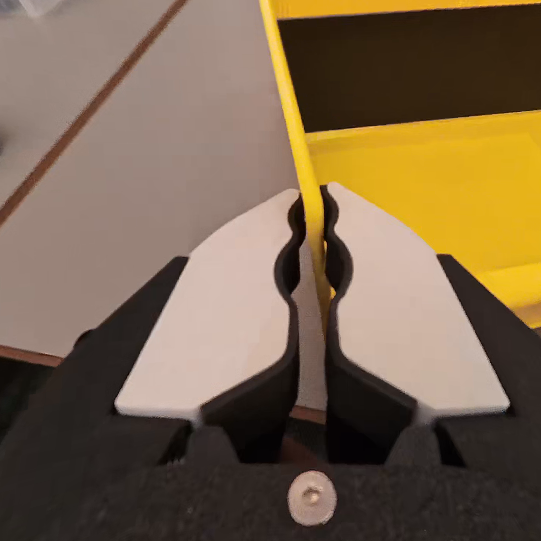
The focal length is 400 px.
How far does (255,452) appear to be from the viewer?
19.6 cm

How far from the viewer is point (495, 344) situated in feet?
0.232

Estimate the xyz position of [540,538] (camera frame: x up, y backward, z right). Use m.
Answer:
(-0.030, -0.046, 0.031)

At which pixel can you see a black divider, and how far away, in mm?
(435, 63), 205 mm

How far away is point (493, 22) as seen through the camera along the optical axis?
186 millimetres

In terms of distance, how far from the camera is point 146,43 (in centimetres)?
42.9

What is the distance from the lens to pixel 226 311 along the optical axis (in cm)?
8.3

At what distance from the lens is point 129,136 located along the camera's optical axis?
1.117 feet

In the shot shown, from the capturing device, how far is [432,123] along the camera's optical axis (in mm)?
246

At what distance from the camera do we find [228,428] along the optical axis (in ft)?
0.235

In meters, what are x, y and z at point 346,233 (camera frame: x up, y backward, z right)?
(0.010, -0.099, 0.020)

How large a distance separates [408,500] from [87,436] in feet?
0.152
